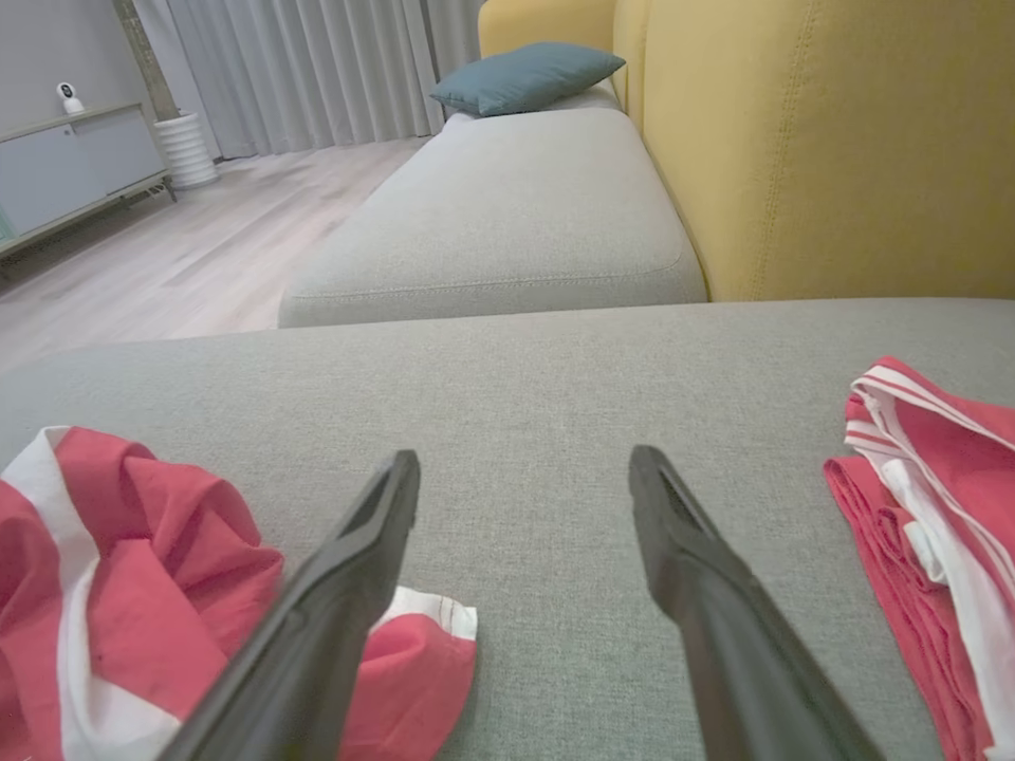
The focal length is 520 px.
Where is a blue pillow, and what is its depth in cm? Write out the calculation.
Location: (517, 80)
Endpoints: (445, 104), (609, 53)
Apparent size = √((609 - 445)² + (104 - 53)²) = 172 px
Physical size ≈ 51.7 cm
Depth = focal length · physical size / apparent size = 520 · 51.7 / 172 = 156.3 cm
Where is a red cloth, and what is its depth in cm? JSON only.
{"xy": [71, 643], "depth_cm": 17.1}
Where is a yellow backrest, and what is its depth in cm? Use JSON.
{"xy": [874, 130], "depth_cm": 43.5}
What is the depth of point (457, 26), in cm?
312.1
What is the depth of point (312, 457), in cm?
32.1
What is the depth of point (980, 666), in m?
0.169
